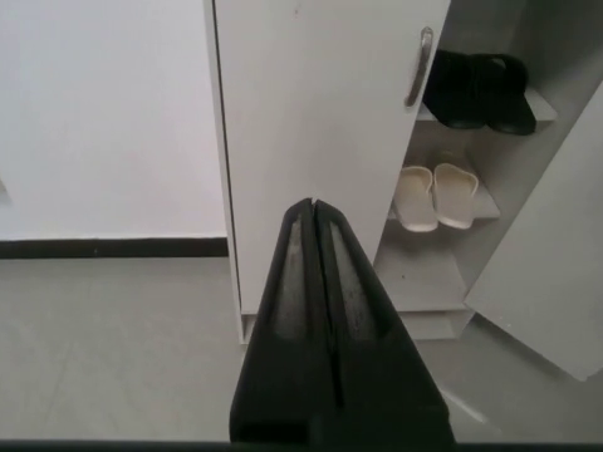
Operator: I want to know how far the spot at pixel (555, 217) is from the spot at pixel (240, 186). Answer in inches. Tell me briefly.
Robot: The distance from the spot at pixel (555, 217) to the spot at pixel (240, 186) is 19.0 inches.
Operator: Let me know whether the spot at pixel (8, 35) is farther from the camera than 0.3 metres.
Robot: Yes.
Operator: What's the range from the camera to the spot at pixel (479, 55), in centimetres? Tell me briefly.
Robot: The camera is separated from the spot at pixel (479, 55) by 67.9 centimetres.
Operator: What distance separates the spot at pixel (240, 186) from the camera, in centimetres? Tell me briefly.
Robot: The camera is separated from the spot at pixel (240, 186) by 56.0 centimetres.
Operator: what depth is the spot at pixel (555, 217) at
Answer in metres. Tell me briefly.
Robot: The estimated depth of the spot at pixel (555, 217) from the camera is 0.652 metres.
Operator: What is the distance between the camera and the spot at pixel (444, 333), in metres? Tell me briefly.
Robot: The depth of the spot at pixel (444, 333) is 0.970 metres.
